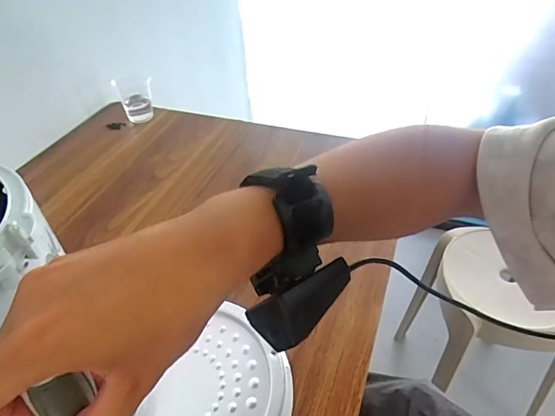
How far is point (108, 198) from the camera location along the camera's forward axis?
61.0 centimetres

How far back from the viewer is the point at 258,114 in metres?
1.685

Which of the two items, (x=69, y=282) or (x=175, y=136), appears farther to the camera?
(x=175, y=136)

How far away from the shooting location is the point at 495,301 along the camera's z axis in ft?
2.424

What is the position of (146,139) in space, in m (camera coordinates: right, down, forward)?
(-0.238, -0.126, 0.744)

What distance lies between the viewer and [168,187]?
626 mm

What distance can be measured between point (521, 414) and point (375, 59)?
97.0cm

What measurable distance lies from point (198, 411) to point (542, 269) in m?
0.295

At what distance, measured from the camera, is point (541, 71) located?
3.573ft

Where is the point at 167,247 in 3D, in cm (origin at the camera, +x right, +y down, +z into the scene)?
(-5.1, 1.8, 18.9)

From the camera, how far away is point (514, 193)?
10.52 inches

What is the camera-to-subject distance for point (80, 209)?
591 millimetres

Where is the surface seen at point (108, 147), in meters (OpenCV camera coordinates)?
(-0.301, -0.109, 0.729)

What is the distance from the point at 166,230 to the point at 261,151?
49.5 centimetres

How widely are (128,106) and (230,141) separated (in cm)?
24.2

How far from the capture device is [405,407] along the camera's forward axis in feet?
1.603

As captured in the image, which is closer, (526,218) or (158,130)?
(526,218)

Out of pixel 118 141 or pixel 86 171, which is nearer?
pixel 86 171

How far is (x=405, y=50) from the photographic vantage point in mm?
1113

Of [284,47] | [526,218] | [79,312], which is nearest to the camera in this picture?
[79,312]

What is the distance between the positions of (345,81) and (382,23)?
33.4cm

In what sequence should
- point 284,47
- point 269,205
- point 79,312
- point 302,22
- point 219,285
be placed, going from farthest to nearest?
point 284,47 > point 302,22 > point 269,205 > point 219,285 > point 79,312

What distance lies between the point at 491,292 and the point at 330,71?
0.757 m
